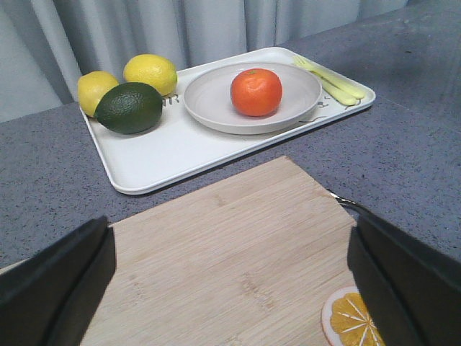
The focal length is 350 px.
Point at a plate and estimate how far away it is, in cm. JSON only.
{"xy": [207, 95], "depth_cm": 55.6}
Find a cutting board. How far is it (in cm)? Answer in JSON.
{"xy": [235, 262], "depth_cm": 28.8}
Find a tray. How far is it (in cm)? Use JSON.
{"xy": [145, 162], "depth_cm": 42.7}
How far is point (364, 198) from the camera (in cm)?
35.7
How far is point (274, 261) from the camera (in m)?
0.287
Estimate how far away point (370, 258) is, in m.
0.092
